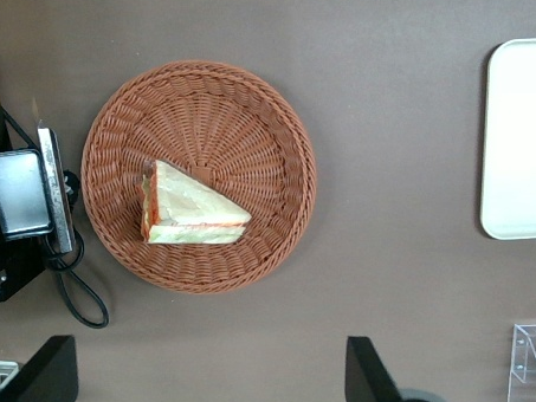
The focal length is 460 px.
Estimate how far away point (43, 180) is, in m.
0.576
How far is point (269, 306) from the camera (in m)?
0.659
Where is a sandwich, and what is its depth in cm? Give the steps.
Pixel: (189, 208)
Opposite edges: (143, 202), (233, 202)
Apparent size = 233 - 143 = 90 px
Actual size: about 11.4 cm
Distance from the camera = focal length * actual size / apparent size = 460 * 11.4 / 90 = 58.3 cm
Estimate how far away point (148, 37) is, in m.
0.588
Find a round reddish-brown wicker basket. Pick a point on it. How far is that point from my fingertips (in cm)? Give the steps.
Where the fingertips would meet: pixel (215, 343), depth: about 16.3 cm
Round reddish-brown wicker basket: pixel (246, 120), depth: about 59.1 cm
Forward = object depth - fingertip depth = 59.1 - 16.3 = 42.8 cm
Right of the fingertips: about 0.9 cm
Down from the fingertips: about -15.1 cm
Distance = sqrt(forward^2 + right^2 + down^2) = sqrt(42.8^2 + 0.9^2 + (-15.1)^2) = 45.4 cm
